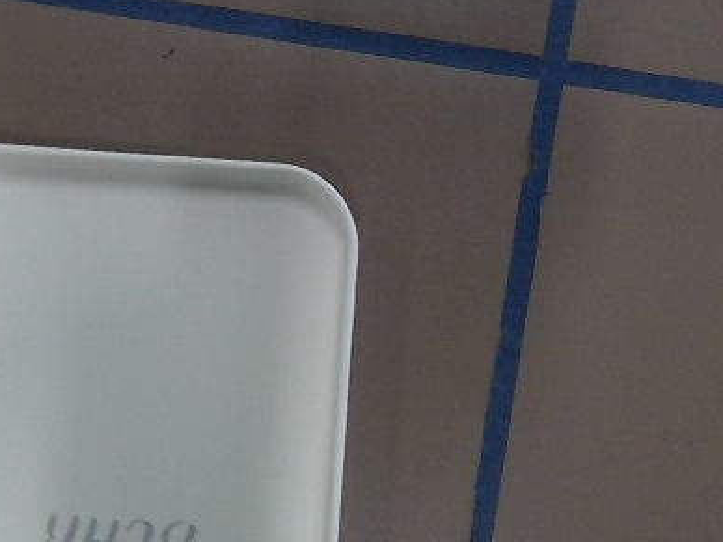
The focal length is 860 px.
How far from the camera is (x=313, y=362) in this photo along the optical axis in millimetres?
356

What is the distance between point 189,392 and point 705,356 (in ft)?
0.700

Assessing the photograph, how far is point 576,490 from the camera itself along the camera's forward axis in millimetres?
360

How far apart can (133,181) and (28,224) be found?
0.047m

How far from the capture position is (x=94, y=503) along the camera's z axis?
35.2 cm

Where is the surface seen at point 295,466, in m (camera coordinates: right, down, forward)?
(-0.027, 0.081, 0.355)

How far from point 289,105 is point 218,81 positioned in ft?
0.103

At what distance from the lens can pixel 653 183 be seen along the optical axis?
365mm

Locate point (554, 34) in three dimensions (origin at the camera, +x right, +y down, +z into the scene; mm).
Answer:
(80, -99, 364)

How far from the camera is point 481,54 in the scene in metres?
0.363

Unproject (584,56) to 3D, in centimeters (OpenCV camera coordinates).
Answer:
(9.2, -8.9, 36.5)

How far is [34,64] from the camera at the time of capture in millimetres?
356

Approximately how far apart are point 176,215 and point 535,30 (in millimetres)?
168

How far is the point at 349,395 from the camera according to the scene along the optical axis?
1.170 ft

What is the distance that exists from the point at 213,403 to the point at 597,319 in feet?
0.533

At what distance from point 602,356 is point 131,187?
8.17 inches

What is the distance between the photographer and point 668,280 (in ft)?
1.194

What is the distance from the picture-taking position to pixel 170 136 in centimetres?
35.7
